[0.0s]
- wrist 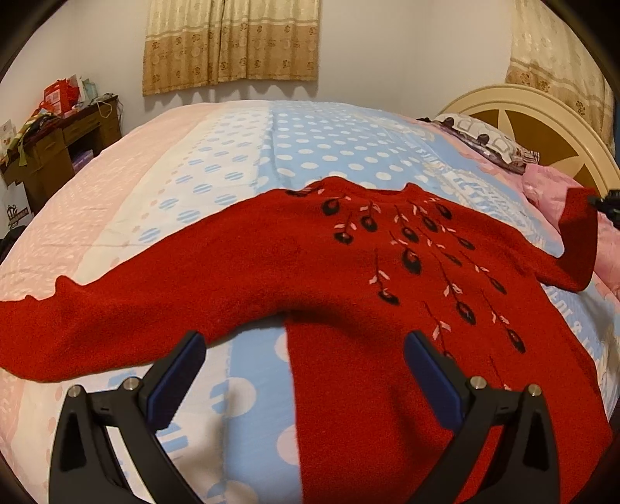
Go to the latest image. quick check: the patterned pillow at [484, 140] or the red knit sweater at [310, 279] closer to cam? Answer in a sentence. In the depth comparison of the patterned pillow at [484, 140] and the red knit sweater at [310, 279], the closer one is the red knit sweater.
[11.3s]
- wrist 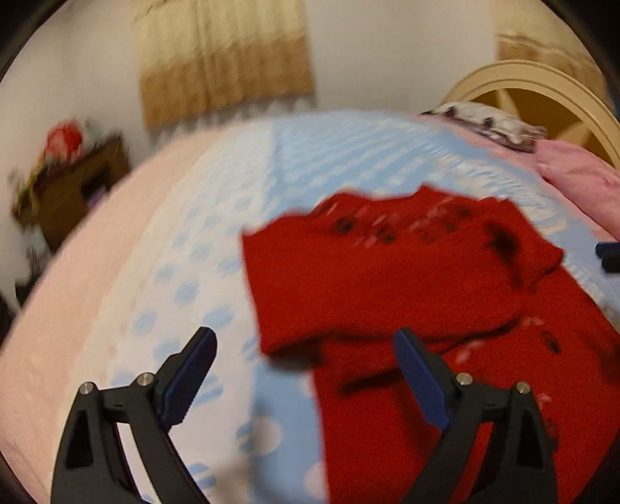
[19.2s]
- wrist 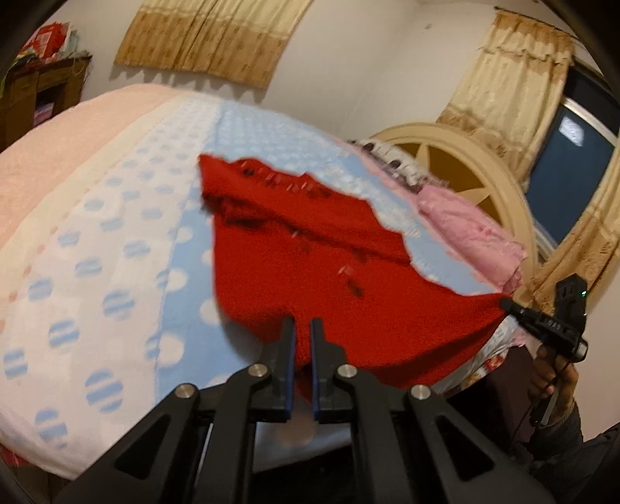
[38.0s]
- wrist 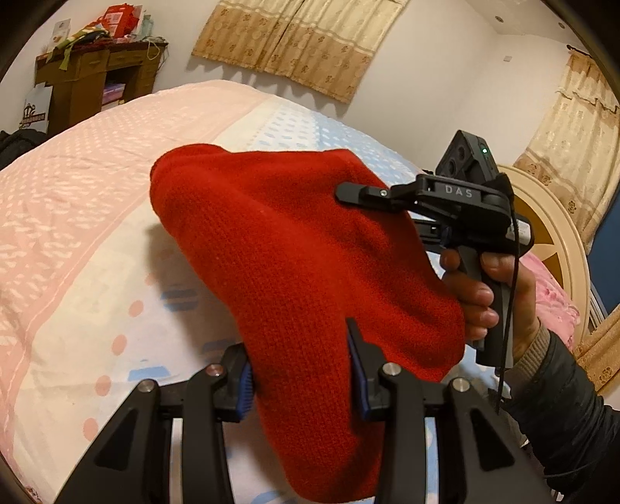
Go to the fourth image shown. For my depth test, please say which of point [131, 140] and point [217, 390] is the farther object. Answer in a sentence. Of point [131, 140] and point [217, 390], the more distant from the viewpoint is point [131, 140].
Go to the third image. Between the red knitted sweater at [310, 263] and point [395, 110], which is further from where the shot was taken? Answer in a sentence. Of the pair point [395, 110] and the red knitted sweater at [310, 263], the one farther out is point [395, 110].
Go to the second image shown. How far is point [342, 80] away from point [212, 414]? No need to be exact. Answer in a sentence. distance from point [342, 80] to point [212, 414] is roughly 201 cm
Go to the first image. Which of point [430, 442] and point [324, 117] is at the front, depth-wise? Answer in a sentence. Looking at point [430, 442] and point [324, 117], what sits nearer the lens is point [430, 442].
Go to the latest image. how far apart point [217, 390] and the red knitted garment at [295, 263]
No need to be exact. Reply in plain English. Straight-line distance, point [217, 390] to the red knitted garment at [295, 263]: 6 cm.
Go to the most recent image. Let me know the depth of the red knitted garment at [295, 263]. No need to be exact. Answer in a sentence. The red knitted garment at [295, 263] has a depth from the camera of 10 cm.
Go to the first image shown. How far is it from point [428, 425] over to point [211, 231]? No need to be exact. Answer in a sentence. A string stretched from point [428, 425] to point [211, 231] would measure 24 cm.
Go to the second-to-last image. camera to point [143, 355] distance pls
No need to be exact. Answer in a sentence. Point [143, 355] lies at roughly 12 cm from the camera.
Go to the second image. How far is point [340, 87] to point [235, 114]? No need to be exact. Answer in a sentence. Going straight from point [340, 87] to point [235, 114] covers 84 cm.
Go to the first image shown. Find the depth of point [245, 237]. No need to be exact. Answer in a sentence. The camera is separated from point [245, 237] by 22 cm.
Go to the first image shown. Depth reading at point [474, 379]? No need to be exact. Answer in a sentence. The estimated depth of point [474, 379] from the camera is 6 cm.
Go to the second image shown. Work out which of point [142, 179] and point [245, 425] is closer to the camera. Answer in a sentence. For point [142, 179] versus point [245, 425], closer to the camera is point [245, 425].
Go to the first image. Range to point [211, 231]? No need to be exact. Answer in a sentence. In camera coordinates, point [211, 231] has a depth of 22 cm.
